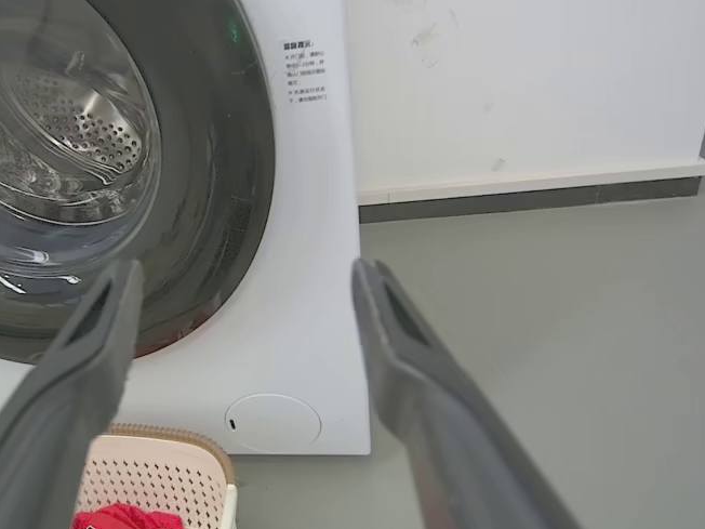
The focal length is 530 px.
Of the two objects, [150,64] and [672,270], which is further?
[672,270]

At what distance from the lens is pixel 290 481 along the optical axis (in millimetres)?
683

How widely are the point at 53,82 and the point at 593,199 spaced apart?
1.040m

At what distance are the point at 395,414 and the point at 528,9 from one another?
3.344 feet

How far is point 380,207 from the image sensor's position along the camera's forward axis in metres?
1.168

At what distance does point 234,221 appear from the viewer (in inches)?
16.96

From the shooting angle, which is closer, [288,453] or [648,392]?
[288,453]

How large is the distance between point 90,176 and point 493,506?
52.5 cm

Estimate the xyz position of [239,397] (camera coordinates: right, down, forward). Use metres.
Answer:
(-0.131, 0.153, 0.611)

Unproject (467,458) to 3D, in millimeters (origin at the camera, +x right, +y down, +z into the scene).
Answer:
(15, 25, 76)

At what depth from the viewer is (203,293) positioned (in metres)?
0.471

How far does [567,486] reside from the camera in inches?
26.11

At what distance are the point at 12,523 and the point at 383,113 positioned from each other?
41.05 inches

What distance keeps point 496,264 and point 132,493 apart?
724 millimetres

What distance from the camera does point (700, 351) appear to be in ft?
2.793

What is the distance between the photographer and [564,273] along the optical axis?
3.306ft

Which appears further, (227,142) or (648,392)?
(648,392)

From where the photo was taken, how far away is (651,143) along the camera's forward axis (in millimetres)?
1115

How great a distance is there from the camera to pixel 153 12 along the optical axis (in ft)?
1.128

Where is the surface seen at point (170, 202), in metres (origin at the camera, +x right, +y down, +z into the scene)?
(-0.156, -0.053, 0.440)

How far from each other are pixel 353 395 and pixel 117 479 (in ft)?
0.969

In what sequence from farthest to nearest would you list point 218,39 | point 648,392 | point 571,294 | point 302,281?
1. point 571,294
2. point 648,392
3. point 302,281
4. point 218,39

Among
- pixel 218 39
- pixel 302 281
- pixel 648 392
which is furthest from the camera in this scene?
pixel 648 392
